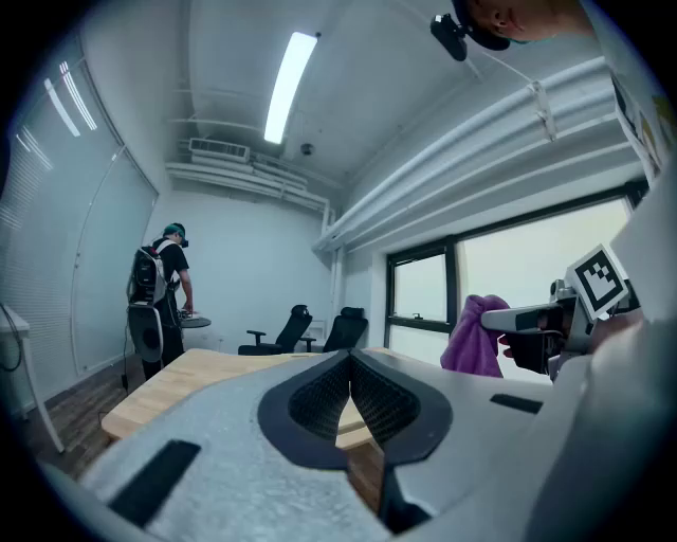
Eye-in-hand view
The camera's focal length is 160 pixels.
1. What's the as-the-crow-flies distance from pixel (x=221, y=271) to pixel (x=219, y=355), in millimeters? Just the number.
1774
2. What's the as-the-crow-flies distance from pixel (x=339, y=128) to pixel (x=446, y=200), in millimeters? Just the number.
1680
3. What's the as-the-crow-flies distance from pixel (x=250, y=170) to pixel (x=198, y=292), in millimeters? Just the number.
1913
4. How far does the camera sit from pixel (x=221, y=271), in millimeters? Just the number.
2031
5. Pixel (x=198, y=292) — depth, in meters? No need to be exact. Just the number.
1.81
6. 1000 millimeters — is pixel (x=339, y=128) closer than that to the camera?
No.
